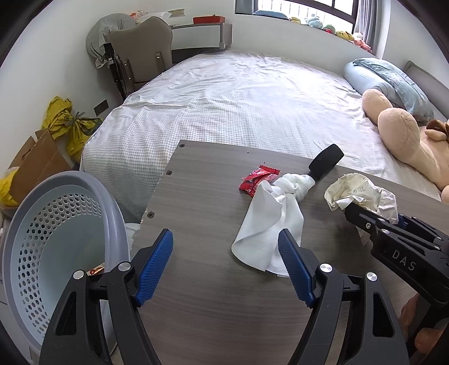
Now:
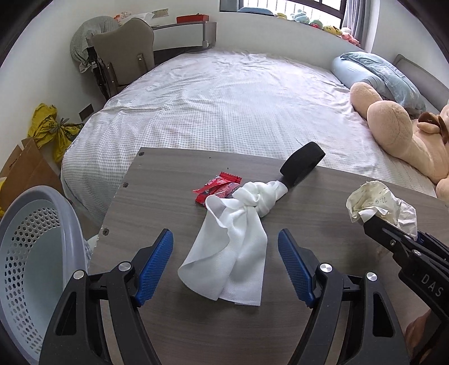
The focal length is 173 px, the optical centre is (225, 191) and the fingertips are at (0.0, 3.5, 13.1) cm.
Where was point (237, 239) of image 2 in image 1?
[280, 219]
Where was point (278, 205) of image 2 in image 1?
[308, 194]
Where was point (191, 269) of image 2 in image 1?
[242, 245]
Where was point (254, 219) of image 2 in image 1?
[292, 203]
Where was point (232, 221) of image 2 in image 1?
[278, 203]
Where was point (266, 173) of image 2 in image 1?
[297, 168]
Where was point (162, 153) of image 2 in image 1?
[202, 146]
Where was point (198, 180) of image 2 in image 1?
[240, 171]
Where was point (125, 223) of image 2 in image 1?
[172, 207]
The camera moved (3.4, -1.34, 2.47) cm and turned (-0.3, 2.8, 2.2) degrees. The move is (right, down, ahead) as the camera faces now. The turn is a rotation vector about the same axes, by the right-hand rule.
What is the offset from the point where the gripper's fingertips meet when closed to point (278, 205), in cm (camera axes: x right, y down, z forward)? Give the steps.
Match in image 1: (308, 194)
Lens distortion: too large to triangulate
Depth ≈ 16.2 cm
Right of the camera = (x - centre x) * depth / focal length = (278 - 225) * 16.2 / 173 = 5.0 cm
Down from the camera = (y - centre y) * depth / focal length = (205 - 191) * 16.2 / 173 = 1.3 cm
Offset = (right, down, depth) - fingertips = (5.0, 1.3, 16.2) - (0.0, 3.5, 13.1) = (5.0, -2.2, 3.1) cm
Between the fingers? no
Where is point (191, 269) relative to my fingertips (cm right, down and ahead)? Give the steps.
Match in image 1: (242, 245)
Lens distortion: too large to triangulate
Depth ≈ 11.1 cm
Right of the camera ≈ -2.3 cm
Down from the camera ≈ 5.5 cm
Offset = (right, down, depth) - fingertips = (-2.3, 5.5, 11.1) - (0.0, 3.5, 13.1) = (-2.3, 2.0, -2.0) cm
Between the fingers? maybe
